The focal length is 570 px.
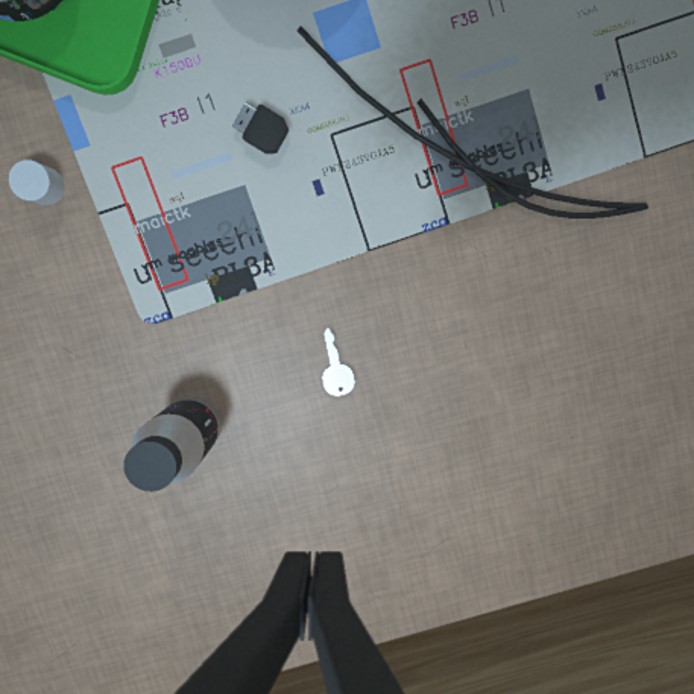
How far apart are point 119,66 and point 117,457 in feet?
0.913

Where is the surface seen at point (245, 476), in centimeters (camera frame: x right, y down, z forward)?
(-7.8, 10.0, 43.4)

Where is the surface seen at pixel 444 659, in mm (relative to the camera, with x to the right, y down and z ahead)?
(99, 318, 562)

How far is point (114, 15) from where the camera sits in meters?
0.394

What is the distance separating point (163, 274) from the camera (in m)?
0.416

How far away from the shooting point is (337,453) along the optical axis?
0.434 m

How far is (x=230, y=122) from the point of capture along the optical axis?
1.330 ft

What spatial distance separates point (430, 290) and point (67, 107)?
0.284 m

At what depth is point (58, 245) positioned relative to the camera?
1.354ft

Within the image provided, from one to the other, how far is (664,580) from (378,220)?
0.493 meters

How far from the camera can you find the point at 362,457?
1.426ft

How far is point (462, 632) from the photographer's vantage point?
0.595 metres

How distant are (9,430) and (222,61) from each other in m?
0.309

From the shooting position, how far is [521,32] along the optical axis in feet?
1.323
